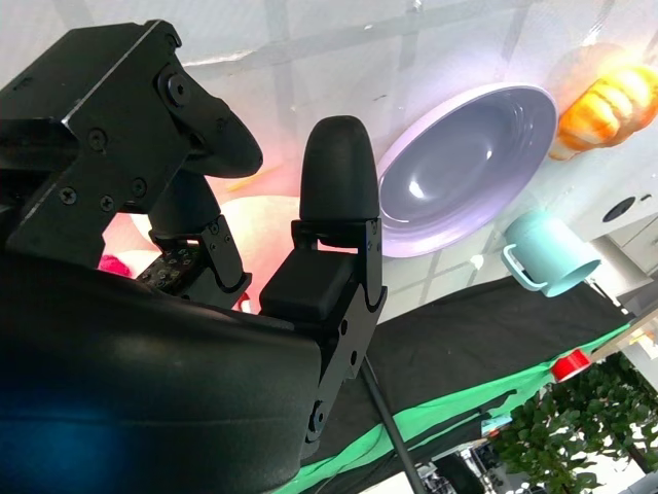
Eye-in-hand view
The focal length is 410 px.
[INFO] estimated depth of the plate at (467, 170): 0.388 metres
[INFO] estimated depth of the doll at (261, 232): 0.317 metres
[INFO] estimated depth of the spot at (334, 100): 0.268 metres
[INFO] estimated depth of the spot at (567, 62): 0.338 metres
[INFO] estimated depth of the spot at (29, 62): 0.180 metres
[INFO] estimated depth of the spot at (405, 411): 0.856 metres
